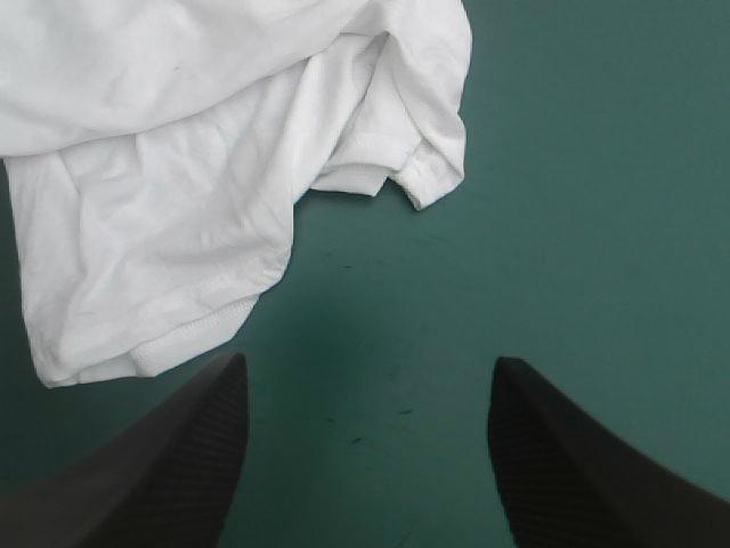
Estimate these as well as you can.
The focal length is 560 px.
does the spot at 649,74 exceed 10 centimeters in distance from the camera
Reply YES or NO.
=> YES
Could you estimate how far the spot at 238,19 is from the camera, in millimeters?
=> Depth: 331 millimeters.
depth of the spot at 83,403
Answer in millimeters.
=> 309 millimeters.
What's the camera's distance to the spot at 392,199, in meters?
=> Close to 0.339 meters.
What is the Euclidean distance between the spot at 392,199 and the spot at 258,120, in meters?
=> Around 0.091 meters, point to point.
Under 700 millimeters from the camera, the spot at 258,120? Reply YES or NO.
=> YES
